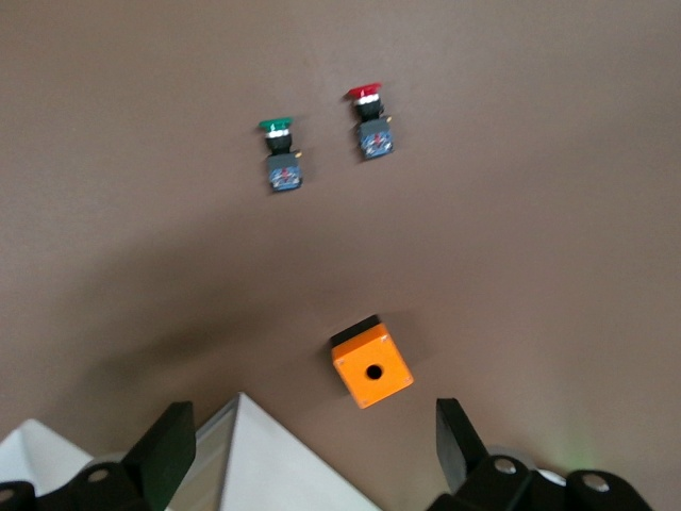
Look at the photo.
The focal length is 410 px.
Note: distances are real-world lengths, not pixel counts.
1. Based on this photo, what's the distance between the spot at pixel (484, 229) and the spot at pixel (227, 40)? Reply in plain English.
The straight-line distance between the spot at pixel (484, 229) and the spot at pixel (227, 40) is 37.8 centimeters.
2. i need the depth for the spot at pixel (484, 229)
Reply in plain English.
The estimated depth of the spot at pixel (484, 229) from the camera is 53.2 centimeters.
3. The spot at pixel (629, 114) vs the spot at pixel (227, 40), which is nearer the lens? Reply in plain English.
Comparing how far the spot at pixel (629, 114) and the spot at pixel (227, 40) are from the camera, the nearer is the spot at pixel (227, 40).
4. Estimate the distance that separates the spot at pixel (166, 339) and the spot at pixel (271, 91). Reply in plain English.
The real-world distance between the spot at pixel (166, 339) and the spot at pixel (271, 91) is approximately 33.3 centimeters.
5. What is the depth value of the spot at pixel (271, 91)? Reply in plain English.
Relative to the camera, the spot at pixel (271, 91) sits at a depth of 46.2 centimeters.
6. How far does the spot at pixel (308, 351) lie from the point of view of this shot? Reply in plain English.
The estimated depth of the spot at pixel (308, 351) from the camera is 55.1 centimeters.
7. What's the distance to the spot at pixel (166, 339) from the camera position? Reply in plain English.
From the viewpoint of this photo, the spot at pixel (166, 339) is 52.6 centimeters away.
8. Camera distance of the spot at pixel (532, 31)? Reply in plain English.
From where the picture was taken, the spot at pixel (532, 31) is about 47.4 centimeters away.
